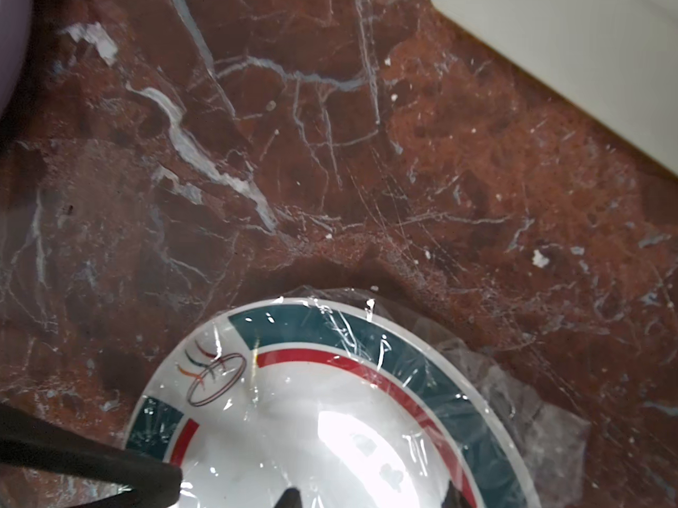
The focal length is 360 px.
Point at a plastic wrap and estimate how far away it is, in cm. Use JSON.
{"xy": [319, 392], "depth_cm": 14.3}
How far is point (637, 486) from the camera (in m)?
0.121
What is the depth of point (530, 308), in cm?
13.3
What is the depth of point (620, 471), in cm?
12.2
